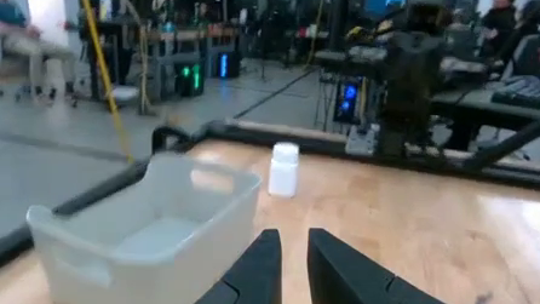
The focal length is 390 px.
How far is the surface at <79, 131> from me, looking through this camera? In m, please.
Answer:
The depth of the surface at <79, 131> is 3.716 m.
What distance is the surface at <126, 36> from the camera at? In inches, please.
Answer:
From the viewpoint of this photo, the surface at <126, 36> is 182.8 in away.
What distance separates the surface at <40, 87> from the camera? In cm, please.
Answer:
The depth of the surface at <40, 87> is 447.6 cm.
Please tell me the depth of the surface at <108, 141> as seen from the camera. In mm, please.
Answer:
Relative to the camera, the surface at <108, 141> sits at a depth of 3517 mm.
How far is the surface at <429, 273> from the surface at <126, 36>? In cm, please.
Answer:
The real-world distance between the surface at <429, 273> and the surface at <126, 36> is approximately 486.3 cm.
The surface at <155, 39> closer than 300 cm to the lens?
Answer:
nope
